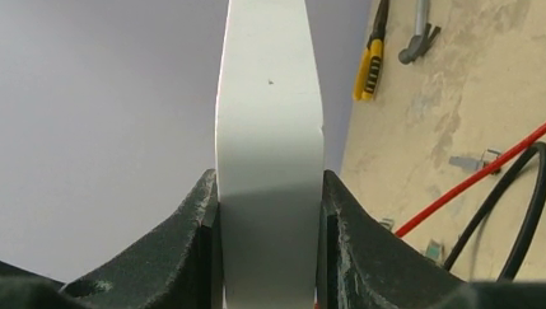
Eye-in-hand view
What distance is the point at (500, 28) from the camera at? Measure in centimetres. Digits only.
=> 48.1
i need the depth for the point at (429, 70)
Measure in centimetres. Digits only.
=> 60.0
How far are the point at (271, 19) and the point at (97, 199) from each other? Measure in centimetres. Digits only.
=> 69.4
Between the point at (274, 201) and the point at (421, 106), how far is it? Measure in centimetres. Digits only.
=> 51.6
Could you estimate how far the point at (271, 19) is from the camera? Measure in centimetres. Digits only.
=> 14.4
